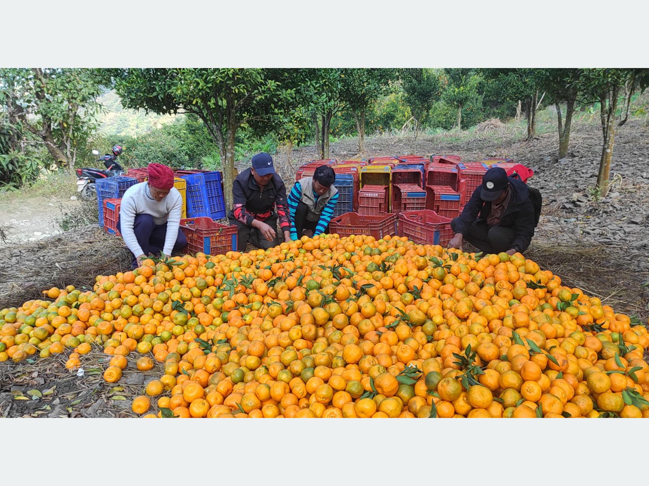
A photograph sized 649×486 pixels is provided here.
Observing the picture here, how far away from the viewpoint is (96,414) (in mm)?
2520

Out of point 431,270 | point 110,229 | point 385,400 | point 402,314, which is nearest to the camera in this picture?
point 385,400

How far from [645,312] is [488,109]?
32.4m

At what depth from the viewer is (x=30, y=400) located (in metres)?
2.62

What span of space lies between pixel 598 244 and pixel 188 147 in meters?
20.9

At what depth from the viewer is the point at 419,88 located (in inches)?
784

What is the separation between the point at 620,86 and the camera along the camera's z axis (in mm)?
7527

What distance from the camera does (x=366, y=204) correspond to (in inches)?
256

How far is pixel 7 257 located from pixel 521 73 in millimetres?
18419

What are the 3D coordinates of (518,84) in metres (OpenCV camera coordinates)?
(8.27, -6.77, 16.71)

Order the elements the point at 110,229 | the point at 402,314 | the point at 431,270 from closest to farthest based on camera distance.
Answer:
the point at 402,314
the point at 431,270
the point at 110,229

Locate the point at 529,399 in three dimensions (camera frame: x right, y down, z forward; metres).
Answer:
(1.07, 0.82, 2.04)

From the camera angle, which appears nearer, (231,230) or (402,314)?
(402,314)

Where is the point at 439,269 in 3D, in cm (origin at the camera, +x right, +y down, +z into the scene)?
(97, 22, 332)

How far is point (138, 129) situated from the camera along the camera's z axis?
1108 inches

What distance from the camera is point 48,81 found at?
41.3ft

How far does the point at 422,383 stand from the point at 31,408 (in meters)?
2.45

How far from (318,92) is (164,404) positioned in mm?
7540

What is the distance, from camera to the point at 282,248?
4533 millimetres

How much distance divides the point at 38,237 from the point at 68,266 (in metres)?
4.28

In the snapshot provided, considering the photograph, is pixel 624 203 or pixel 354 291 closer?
pixel 354 291

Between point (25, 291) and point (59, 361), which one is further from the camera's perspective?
point (25, 291)

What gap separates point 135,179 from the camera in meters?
7.92
